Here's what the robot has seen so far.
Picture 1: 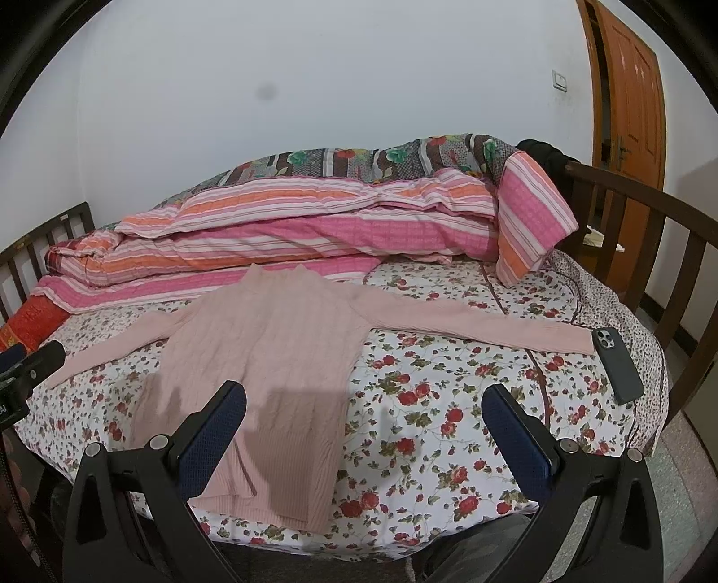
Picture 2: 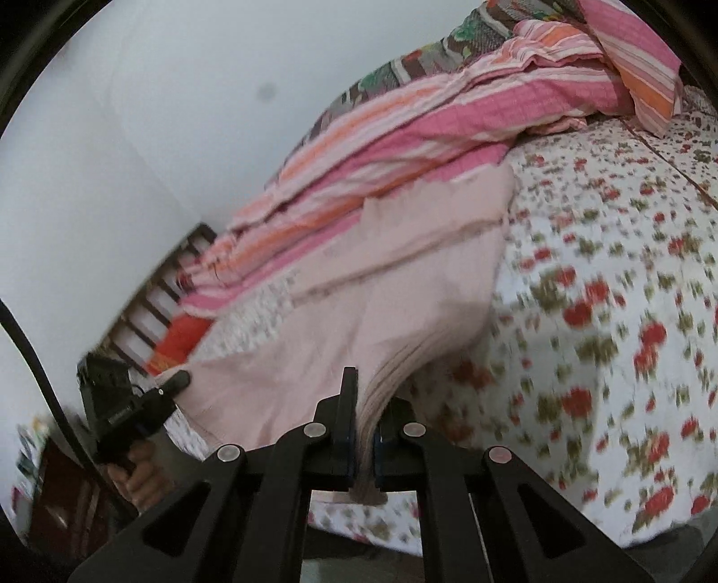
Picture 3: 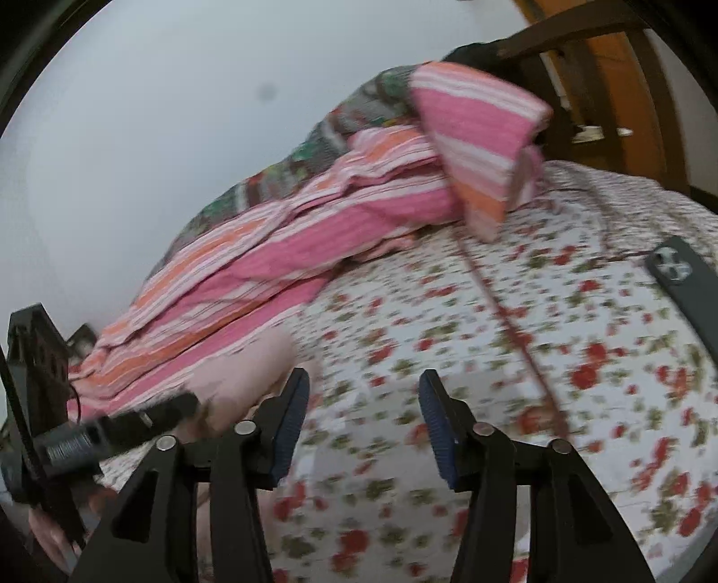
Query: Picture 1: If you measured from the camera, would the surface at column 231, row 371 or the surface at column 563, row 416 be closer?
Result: The surface at column 563, row 416.
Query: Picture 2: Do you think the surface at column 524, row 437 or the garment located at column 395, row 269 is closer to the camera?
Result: That's the surface at column 524, row 437.
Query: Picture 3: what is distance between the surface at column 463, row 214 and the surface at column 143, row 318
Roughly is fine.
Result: About 76 centimeters.
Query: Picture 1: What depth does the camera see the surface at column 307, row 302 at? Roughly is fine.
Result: Around 51 centimeters.
